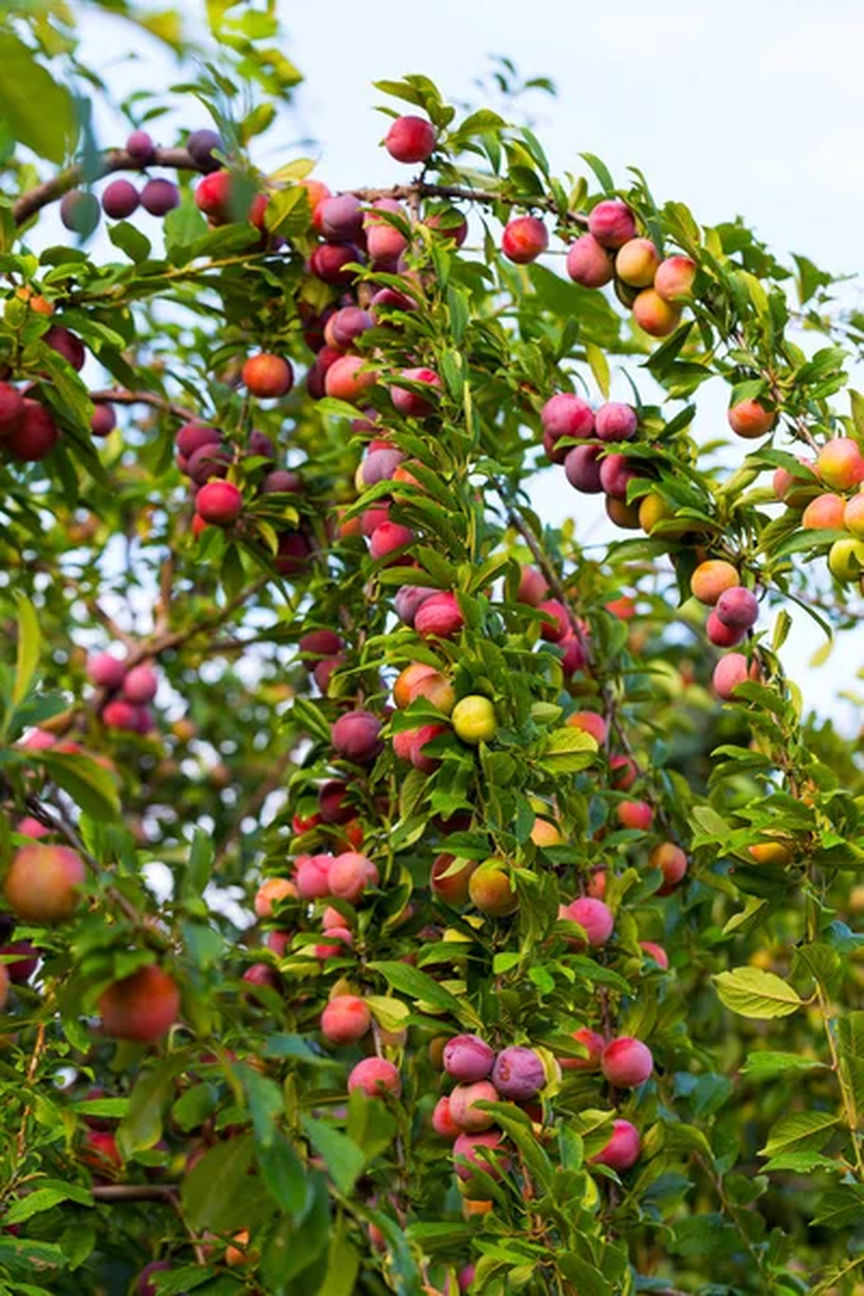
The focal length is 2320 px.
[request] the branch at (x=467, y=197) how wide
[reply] 1 cm.
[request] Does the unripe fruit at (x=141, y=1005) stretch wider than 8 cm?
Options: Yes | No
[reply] No
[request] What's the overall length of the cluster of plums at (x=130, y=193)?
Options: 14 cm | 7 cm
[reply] 14 cm
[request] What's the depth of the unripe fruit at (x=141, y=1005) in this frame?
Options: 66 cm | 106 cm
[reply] 106 cm
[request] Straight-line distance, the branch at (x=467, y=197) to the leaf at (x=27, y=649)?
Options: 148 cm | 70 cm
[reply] 70 cm
